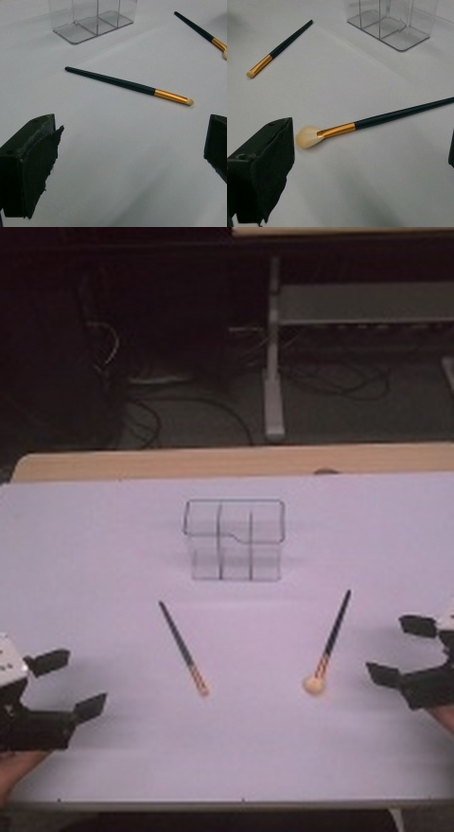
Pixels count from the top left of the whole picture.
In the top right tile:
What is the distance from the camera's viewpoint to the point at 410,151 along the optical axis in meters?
0.17

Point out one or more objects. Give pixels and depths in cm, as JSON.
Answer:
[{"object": "fluffy-tipped dark-handled brush", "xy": [374, 121], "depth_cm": 19.1}]

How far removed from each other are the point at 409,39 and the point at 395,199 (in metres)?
0.21

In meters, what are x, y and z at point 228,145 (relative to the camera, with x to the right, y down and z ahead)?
(-0.109, 0.031, 0.205)

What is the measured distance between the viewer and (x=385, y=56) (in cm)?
26.0

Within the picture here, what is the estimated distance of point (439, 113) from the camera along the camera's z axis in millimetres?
190

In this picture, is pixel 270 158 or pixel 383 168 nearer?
pixel 270 158

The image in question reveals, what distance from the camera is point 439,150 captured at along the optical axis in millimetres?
165

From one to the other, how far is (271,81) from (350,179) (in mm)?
163

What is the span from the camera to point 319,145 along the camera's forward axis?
18.8 cm

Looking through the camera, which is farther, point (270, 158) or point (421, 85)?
point (421, 85)

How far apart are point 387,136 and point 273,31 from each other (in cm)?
27.5

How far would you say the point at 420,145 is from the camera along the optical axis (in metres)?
0.17

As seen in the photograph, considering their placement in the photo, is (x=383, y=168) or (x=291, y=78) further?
(x=291, y=78)

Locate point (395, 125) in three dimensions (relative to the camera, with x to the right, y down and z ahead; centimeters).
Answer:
(5.2, 1.1, 18.9)

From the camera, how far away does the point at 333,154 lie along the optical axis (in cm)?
18.0

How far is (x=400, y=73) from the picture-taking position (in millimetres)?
234

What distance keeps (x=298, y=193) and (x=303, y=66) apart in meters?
0.17
